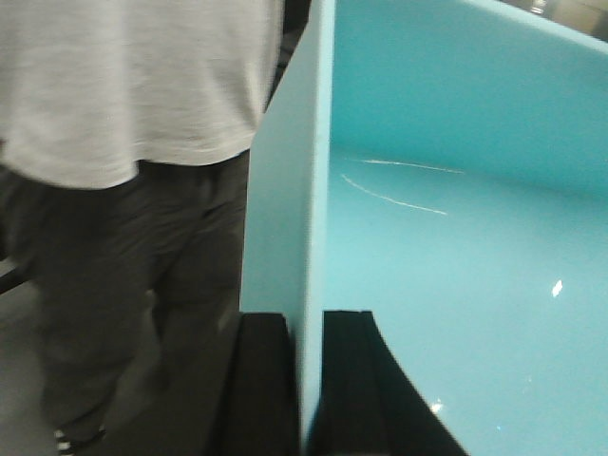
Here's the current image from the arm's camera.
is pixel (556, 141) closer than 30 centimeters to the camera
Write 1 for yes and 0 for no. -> 1
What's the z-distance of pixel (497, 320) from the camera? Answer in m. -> 0.228 meters
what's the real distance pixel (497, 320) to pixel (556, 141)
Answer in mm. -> 95 millimeters
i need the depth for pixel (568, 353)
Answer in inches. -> 9.3 inches
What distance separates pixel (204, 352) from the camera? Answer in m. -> 0.092 meters
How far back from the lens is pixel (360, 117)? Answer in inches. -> 8.8 inches
